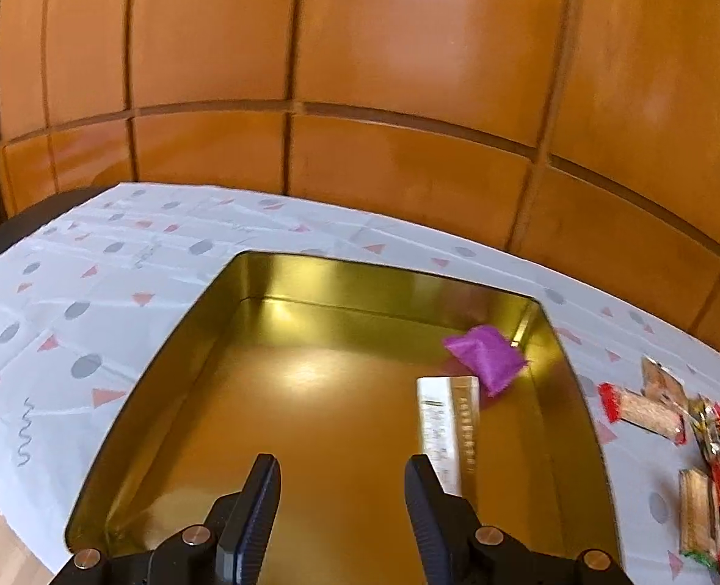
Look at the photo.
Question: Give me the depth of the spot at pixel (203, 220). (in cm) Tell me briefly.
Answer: Estimated at 50.2 cm.

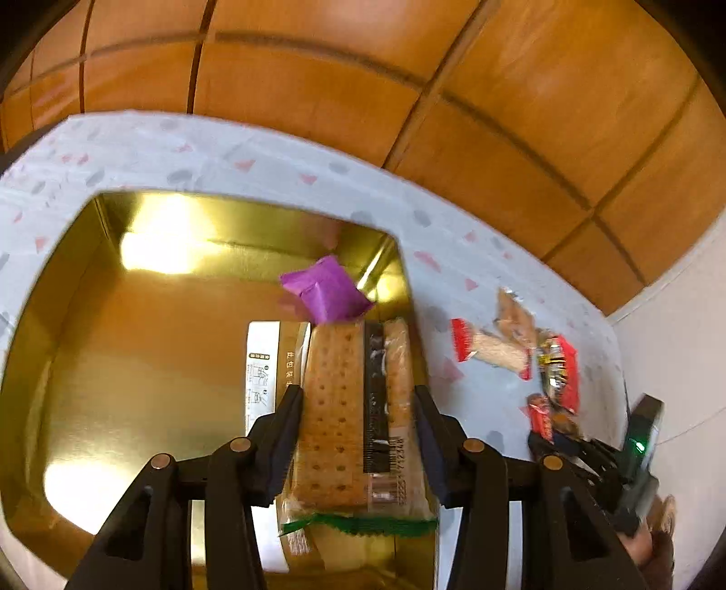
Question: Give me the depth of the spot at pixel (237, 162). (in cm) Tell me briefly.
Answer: Estimated at 28.3 cm.

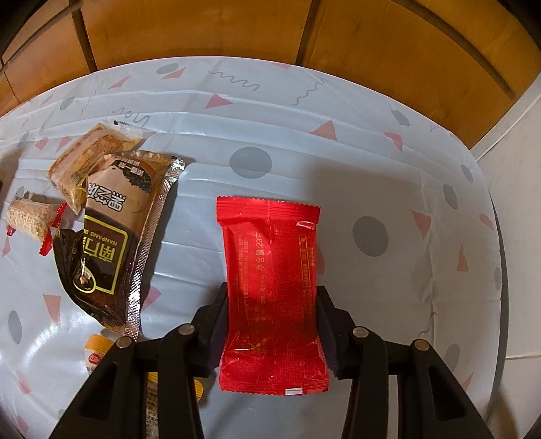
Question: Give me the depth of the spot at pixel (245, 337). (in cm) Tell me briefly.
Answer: Estimated at 9.5 cm.

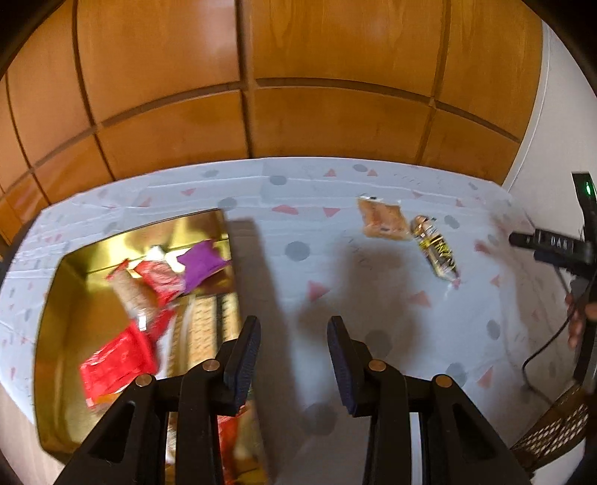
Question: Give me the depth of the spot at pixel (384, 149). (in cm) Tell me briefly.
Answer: Estimated at 44.3 cm.

